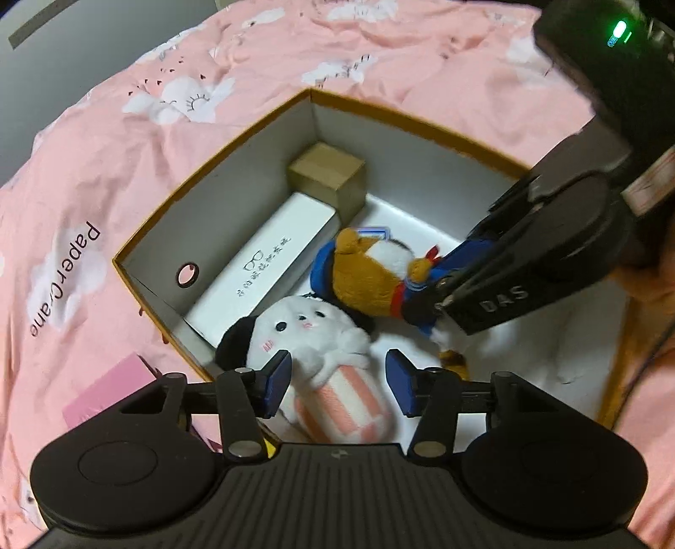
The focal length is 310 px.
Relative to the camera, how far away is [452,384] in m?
0.089

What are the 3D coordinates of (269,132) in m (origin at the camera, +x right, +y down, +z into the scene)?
(-0.054, -0.114, 0.220)

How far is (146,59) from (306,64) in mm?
584

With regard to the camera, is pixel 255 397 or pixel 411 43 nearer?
pixel 255 397

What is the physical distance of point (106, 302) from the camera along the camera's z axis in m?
0.271

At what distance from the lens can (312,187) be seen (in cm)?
24.9

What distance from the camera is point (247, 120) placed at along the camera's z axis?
0.334 meters

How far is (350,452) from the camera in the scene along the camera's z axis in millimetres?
60

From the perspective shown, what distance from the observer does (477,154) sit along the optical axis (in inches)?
6.94

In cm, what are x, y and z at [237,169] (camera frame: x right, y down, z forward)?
(-7.6, -8.3, 21.5)

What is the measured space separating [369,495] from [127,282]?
0.185 m

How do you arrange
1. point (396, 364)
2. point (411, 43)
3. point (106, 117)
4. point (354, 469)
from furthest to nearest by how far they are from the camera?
point (411, 43), point (106, 117), point (396, 364), point (354, 469)

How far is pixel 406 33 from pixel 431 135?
38.2cm

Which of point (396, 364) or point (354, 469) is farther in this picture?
point (396, 364)

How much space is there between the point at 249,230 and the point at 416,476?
0.242m

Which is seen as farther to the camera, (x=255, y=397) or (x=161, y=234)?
(x=161, y=234)

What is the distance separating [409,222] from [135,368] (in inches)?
10.56

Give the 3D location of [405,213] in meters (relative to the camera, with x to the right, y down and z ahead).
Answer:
(0.058, -0.058, 0.263)

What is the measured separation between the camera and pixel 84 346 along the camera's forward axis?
0.246 meters

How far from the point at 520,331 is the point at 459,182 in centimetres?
11.5

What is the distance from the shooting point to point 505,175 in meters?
0.174

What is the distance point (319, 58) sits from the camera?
415 millimetres

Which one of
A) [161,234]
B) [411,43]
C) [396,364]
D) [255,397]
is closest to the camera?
[255,397]
